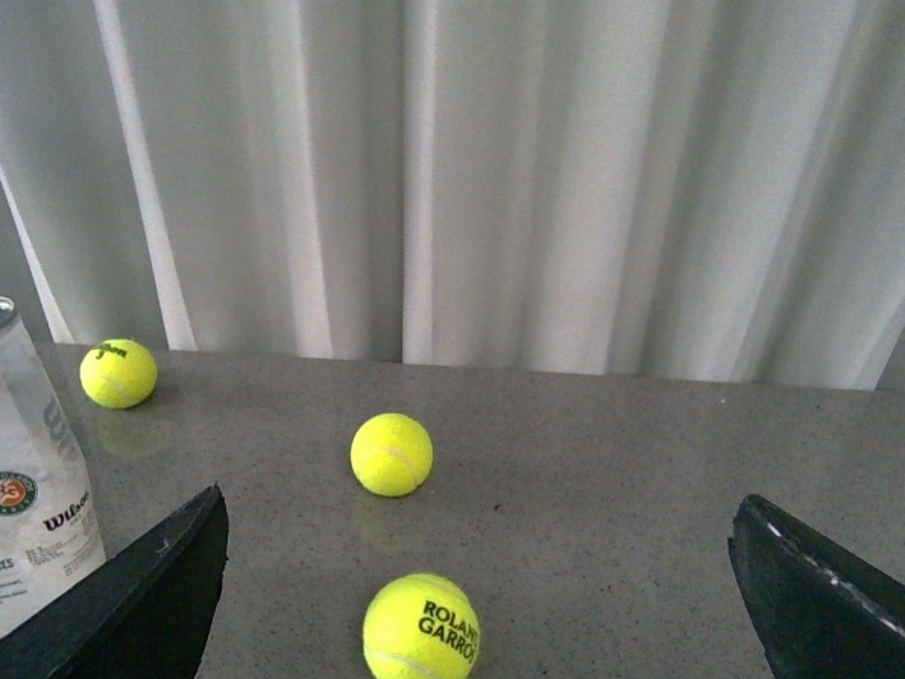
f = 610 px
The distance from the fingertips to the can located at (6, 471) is 27.5cm.
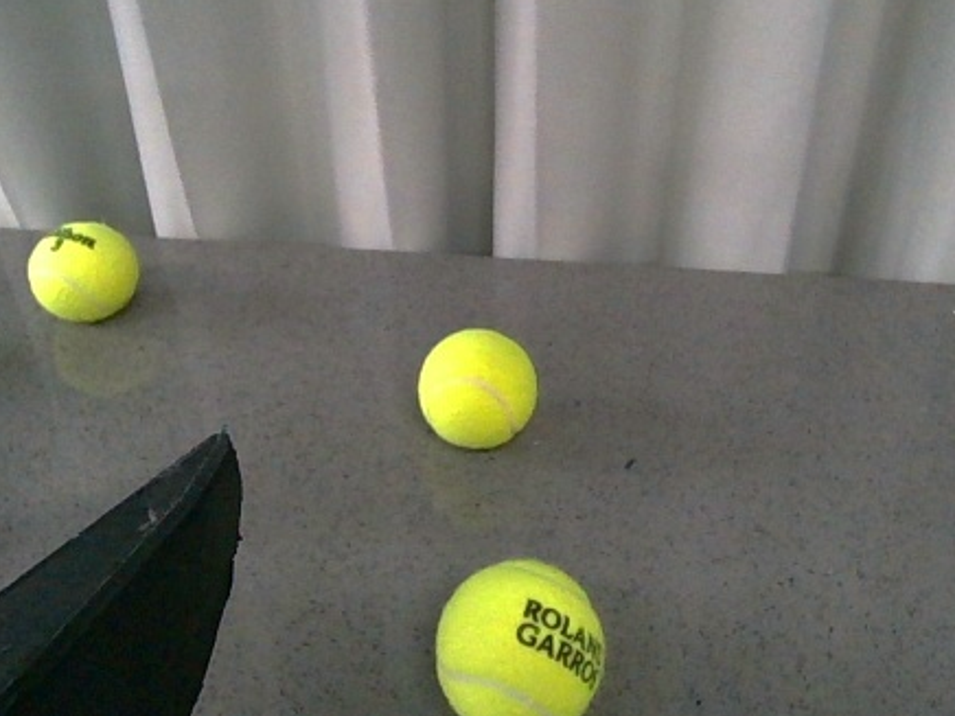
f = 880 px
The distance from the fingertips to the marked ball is 25.7cm.
